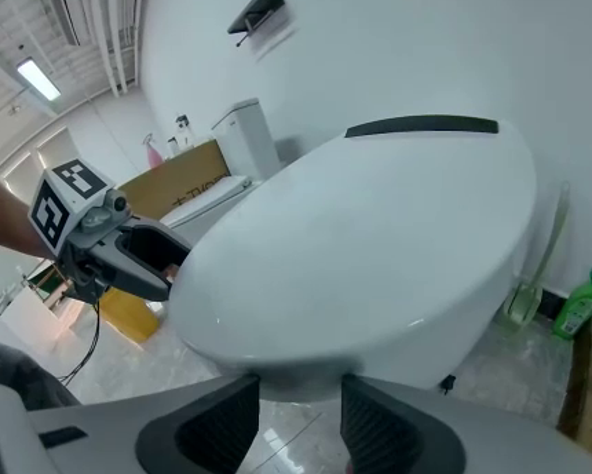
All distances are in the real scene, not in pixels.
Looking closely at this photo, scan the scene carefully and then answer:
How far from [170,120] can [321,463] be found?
12.239ft

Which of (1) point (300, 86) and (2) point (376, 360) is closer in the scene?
(2) point (376, 360)

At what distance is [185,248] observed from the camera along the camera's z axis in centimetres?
25.4

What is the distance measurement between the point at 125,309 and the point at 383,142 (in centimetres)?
111.2

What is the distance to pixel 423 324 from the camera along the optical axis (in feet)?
0.28

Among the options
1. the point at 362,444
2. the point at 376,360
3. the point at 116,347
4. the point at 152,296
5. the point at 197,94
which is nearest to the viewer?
the point at 362,444

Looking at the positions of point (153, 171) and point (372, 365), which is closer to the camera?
point (372, 365)

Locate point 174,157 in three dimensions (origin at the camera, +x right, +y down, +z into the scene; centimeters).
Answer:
(-62.3, -42.6, 99.5)

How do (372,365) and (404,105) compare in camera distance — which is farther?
(404,105)

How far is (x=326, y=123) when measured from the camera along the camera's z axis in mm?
783

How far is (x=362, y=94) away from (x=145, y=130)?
4.66 metres

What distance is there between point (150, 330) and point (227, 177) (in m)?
0.88

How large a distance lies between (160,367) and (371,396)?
97.8 centimetres

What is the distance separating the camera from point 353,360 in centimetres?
8.5

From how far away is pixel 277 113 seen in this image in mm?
969

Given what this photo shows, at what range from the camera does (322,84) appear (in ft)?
2.29

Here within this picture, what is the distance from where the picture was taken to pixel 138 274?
174 mm

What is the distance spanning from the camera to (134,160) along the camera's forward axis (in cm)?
355.5

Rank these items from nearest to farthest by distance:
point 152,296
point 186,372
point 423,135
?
point 152,296 < point 423,135 < point 186,372

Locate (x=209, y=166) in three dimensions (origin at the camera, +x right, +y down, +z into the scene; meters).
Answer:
(-0.469, -0.400, 1.109)

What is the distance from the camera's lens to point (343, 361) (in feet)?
0.28

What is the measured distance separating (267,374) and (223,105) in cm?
164.2

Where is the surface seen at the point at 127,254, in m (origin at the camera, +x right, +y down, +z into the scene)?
(-0.178, 0.012, 0.187)
